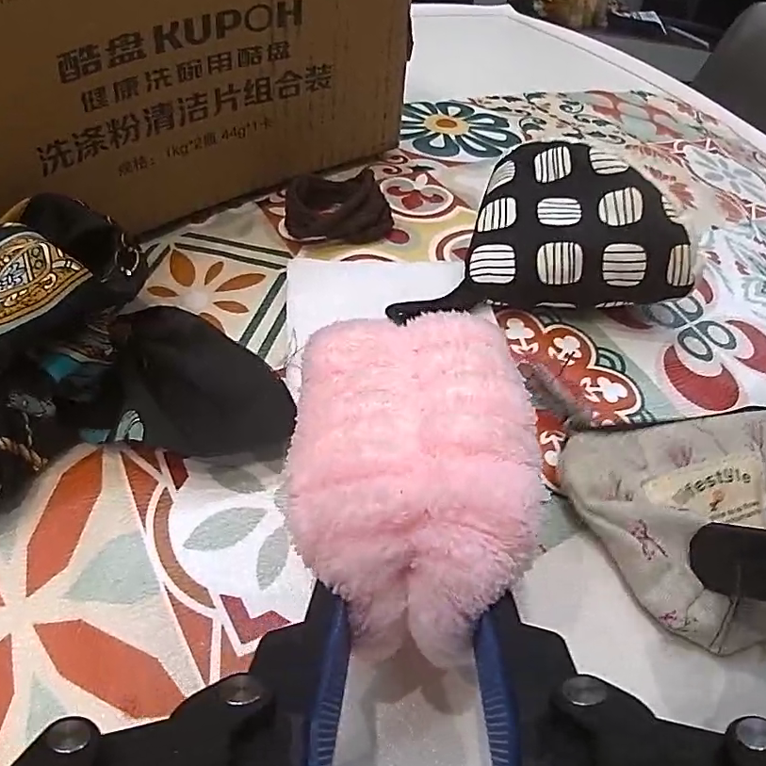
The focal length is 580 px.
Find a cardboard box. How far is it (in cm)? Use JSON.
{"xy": [163, 57], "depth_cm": 17.2}
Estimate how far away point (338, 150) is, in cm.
26.2
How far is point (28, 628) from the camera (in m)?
0.131
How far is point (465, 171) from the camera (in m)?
0.285
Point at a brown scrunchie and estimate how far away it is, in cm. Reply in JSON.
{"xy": [351, 210], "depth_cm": 22.6}
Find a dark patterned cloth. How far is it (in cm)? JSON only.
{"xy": [571, 227], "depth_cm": 19.9}
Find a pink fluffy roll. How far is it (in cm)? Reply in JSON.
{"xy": [415, 491], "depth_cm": 10.9}
